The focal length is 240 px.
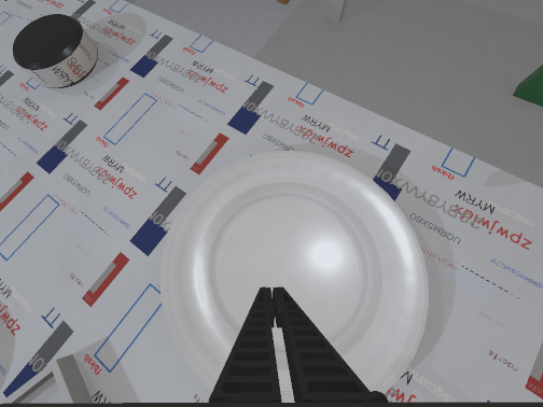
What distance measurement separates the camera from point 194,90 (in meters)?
0.269

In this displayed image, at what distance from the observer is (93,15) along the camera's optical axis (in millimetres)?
316

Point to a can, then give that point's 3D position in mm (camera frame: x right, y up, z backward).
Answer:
(55, 51), at (-240, 168, -245)

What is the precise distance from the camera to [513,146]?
1.040m

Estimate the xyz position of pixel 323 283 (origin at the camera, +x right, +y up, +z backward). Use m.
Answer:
(0.040, -0.065, -0.195)

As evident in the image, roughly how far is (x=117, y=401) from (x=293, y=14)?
163.9cm

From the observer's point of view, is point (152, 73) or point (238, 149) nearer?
point (238, 149)

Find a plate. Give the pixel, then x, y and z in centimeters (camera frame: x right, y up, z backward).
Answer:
[301, 250], at (2.3, -4.0, -20.4)

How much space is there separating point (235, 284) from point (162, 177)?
0.129m

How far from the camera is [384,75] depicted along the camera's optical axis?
1169 mm

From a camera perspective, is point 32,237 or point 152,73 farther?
point 152,73

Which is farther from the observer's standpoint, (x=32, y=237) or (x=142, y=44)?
(x=142, y=44)

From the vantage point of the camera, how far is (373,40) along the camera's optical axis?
1.244 metres

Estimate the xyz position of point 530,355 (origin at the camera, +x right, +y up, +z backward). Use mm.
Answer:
(178, -107, -185)

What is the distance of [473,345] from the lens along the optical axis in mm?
186

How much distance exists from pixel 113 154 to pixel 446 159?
1.069ft

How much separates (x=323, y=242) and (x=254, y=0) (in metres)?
1.643

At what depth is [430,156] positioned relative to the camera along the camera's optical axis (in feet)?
0.783

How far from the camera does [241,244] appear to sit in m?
0.205
